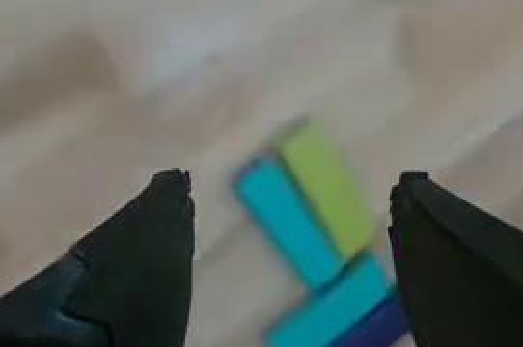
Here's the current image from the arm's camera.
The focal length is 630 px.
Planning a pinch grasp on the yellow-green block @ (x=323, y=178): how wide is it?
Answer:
Roughly 1.1 inches
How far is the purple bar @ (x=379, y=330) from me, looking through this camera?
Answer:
Roughly 13.9 inches
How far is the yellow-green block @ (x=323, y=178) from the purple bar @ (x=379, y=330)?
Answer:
Roughly 3.8 inches
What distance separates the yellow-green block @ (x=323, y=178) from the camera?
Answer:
Roughly 13.1 inches
